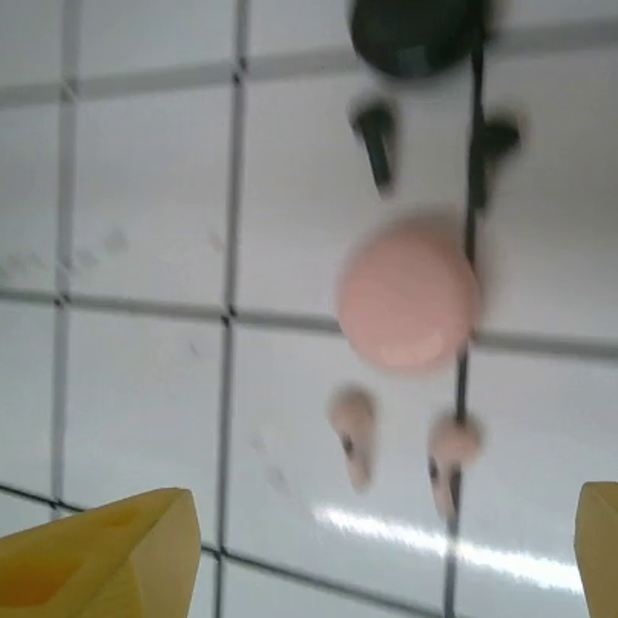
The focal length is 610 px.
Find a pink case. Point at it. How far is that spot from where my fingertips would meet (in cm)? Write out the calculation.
Where the fingertips would meet: pixel (385, 516), depth: about 9.3 cm
Pink case: pixel (407, 292), depth: about 19.8 cm
Forward = object depth - fingertip depth = 19.8 - 9.3 = 10.5 cm
Right of the fingertips: about 0.9 cm
Down from the fingertips: about -3.5 cm
Straight-line distance = sqrt(forward^2 + right^2 + down^2) = sqrt(10.5^2 + 0.9^2 + (-3.5)^2) = 11.1 cm
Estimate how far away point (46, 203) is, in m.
0.29
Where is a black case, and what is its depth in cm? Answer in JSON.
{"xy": [416, 8], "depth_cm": 19.5}
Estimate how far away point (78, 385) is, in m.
0.29
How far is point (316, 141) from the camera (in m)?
0.23
